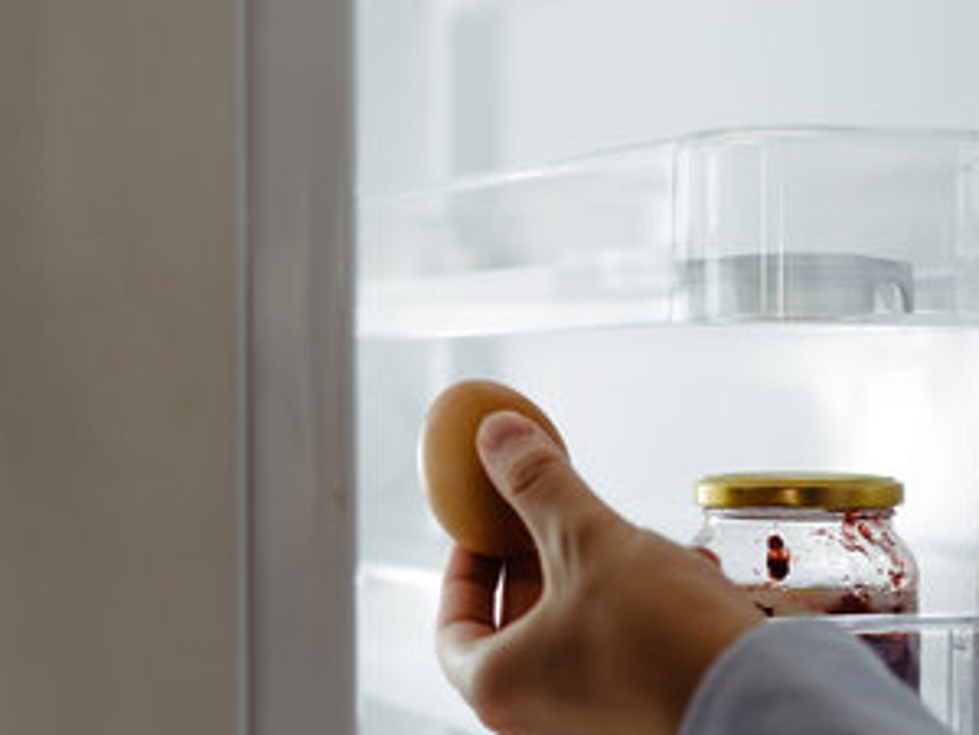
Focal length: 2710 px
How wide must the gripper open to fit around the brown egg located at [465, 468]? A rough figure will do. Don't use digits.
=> Four centimetres
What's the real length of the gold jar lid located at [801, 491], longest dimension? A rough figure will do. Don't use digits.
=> Seven centimetres
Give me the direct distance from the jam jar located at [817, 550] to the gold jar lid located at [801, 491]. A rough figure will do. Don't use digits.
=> Four centimetres
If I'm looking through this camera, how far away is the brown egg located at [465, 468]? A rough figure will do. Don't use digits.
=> Eighty-six centimetres
